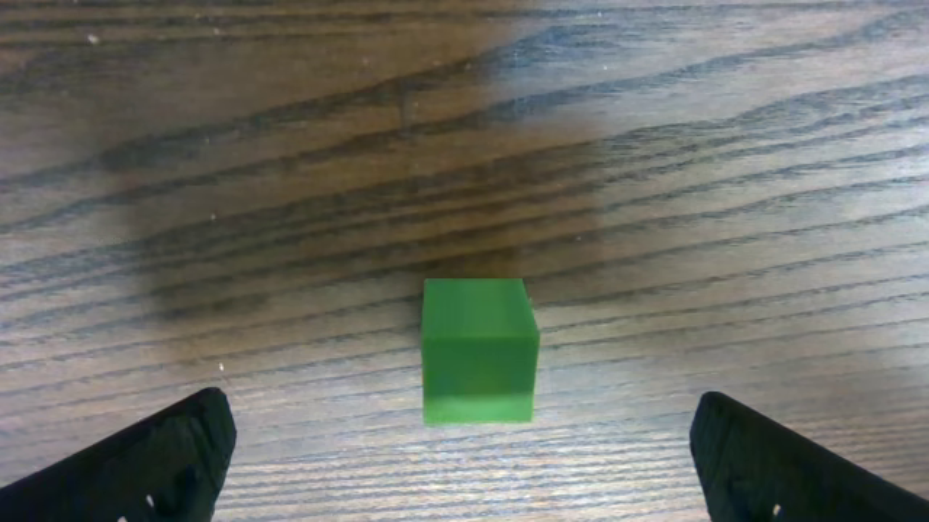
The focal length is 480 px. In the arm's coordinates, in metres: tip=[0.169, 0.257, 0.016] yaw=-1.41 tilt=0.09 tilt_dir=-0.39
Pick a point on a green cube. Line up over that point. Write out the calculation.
Green cube: pixel (479, 353)
Going straight down, the gripper lands at: (462, 385)
Error right in the picture: about 0.003 m
Error up in the picture: about 0.009 m
Picture right, in the arm's axes = (cos(yaw), sin(yaw)) = (cos(-1.41), sin(-1.41)) = (0.160, -0.987)
Picture up, in the arm's axes = (-sin(yaw), cos(yaw)) = (0.987, 0.160)
Move = error right * picture right + error up * picture up = 0.003 * (0.160, -0.987) + 0.009 * (0.987, 0.160) = (0.009, -0.002) m
Target = tip + move = (0.169, 0.257) + (0.009, -0.002) = (0.178, 0.255) m
Distance to move = sqrt(0.009^2 + (-0.002)^2) = 0.009 m
Lined up to begin with (within 0.02 m)? 0.009 < 0.02, so yes
